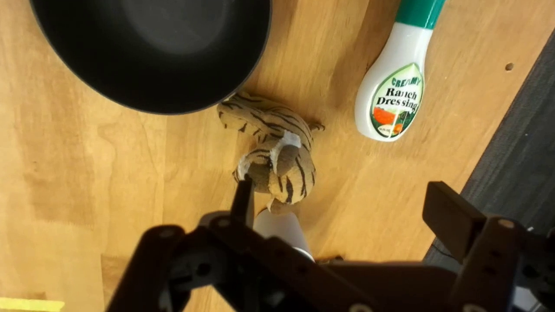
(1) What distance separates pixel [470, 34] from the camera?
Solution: 32.0 cm
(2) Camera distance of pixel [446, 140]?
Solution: 37.7 cm
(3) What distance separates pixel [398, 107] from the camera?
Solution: 30.7 cm
